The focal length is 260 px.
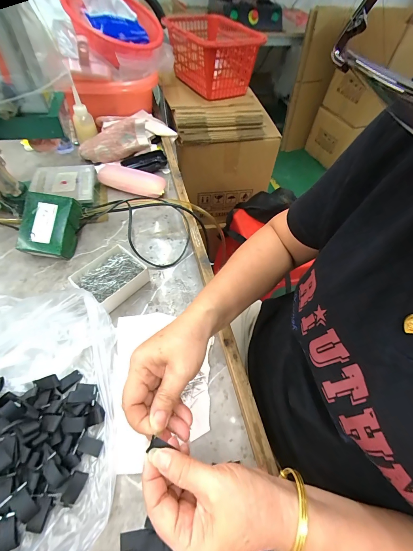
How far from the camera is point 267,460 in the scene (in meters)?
0.30

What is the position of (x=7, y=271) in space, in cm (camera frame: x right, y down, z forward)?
(-35.1, -0.7, 45.1)

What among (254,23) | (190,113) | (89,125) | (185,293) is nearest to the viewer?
(185,293)

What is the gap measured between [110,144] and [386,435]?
2.248ft

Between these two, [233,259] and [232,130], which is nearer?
[233,259]

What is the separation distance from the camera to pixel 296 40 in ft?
5.18

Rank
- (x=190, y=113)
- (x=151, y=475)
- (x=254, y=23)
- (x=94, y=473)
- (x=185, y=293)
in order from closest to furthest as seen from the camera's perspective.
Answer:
1. (x=151, y=475)
2. (x=94, y=473)
3. (x=185, y=293)
4. (x=190, y=113)
5. (x=254, y=23)

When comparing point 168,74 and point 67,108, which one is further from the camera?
point 168,74

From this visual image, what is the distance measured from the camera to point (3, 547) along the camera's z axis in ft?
0.83

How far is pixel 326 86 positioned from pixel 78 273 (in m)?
1.93

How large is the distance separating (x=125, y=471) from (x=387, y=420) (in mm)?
280

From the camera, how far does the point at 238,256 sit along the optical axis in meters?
0.35

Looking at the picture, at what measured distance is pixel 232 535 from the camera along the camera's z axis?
0.564 feet

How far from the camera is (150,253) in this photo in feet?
1.63

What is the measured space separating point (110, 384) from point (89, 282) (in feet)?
0.51

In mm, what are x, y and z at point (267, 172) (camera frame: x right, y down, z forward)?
(201, -342, 847)

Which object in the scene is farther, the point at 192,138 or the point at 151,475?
the point at 192,138

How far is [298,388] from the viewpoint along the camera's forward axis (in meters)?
0.29

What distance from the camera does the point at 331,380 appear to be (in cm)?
24.2

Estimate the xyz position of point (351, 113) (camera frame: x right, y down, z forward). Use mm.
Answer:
(873, -975, 1543)

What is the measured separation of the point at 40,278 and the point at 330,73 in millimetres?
1956

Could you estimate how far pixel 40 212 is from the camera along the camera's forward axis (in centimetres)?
44.1

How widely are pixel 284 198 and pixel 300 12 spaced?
5.845 ft
